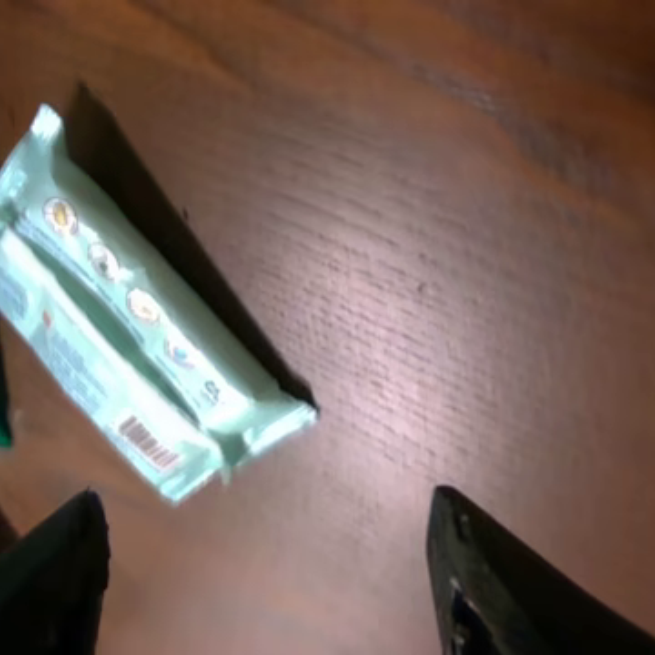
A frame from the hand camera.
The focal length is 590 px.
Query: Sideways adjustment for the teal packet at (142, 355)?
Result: 3.9 centimeters left
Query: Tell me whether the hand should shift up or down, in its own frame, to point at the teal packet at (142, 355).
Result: down
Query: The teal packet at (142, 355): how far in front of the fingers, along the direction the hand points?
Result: 10.6 centimeters
